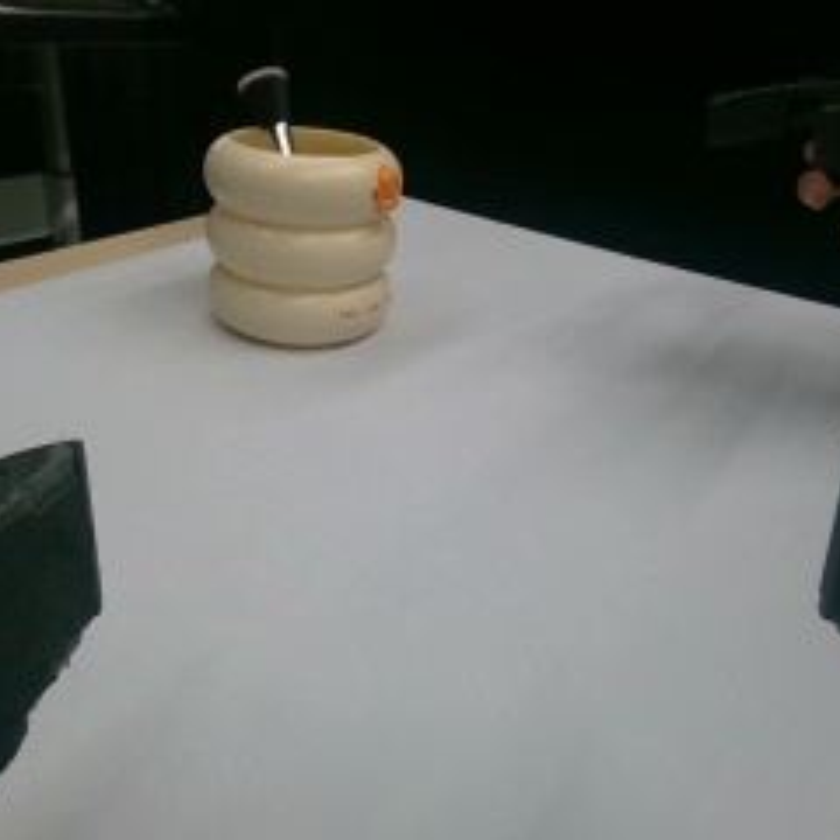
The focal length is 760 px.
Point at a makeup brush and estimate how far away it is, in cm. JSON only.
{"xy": [264, 82], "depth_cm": 40.5}
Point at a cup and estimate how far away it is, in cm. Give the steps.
Location: (302, 232)
Edges: (208, 236), (393, 236)
Span in the image = 393 - 208 = 185 px
True span: about 9.5 cm
Depth = focal length * true span / span in the image = 760 * 9.5 / 185 = 39.0 cm
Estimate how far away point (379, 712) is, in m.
0.211
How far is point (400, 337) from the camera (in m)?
0.431
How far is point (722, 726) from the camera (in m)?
0.218
